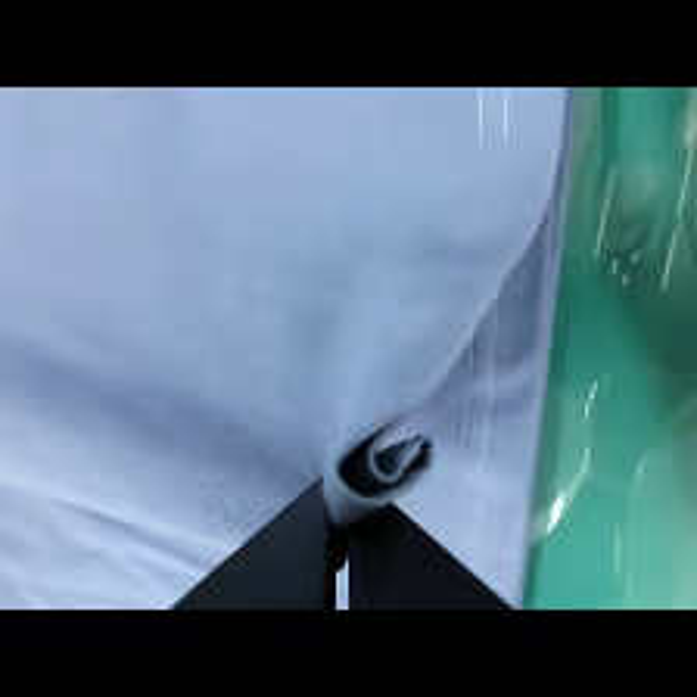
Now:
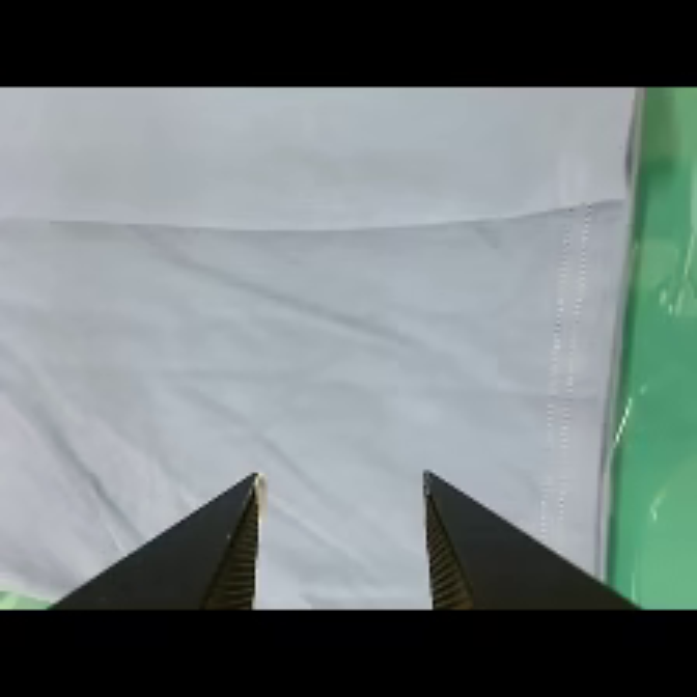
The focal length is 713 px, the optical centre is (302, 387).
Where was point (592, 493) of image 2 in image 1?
out of view
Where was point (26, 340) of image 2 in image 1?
out of view
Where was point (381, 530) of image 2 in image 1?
out of view
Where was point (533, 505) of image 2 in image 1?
out of view
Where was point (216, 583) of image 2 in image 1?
on the gripper
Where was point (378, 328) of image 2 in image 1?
hidden
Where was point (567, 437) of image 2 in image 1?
out of view
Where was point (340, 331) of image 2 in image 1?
hidden
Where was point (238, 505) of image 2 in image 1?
on the gripper
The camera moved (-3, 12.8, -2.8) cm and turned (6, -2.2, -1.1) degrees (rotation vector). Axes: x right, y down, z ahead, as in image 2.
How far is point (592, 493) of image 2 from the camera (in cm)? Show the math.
Same point in image 1: out of view, so can't triangulate
Estimated depth ≈ 27.6 cm
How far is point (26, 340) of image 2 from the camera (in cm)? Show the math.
Same point in image 1: out of view, so can't triangulate
Estimated depth ≈ 36.4 cm
